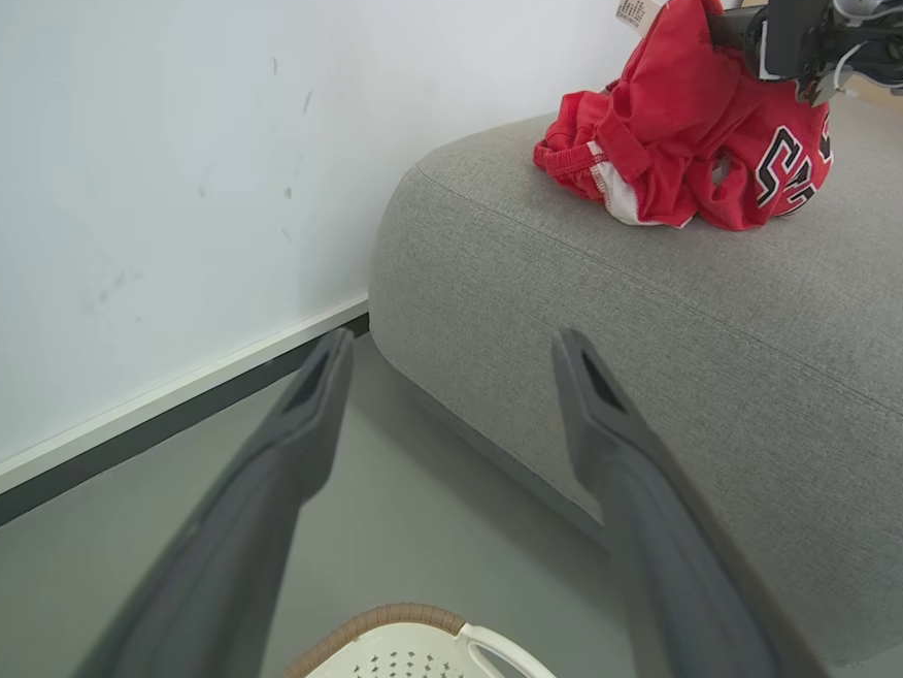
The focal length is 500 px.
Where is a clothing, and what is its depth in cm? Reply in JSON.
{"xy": [675, 131], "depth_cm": 34.0}
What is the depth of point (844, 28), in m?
0.275
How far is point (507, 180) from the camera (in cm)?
44.4
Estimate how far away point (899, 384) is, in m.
0.301
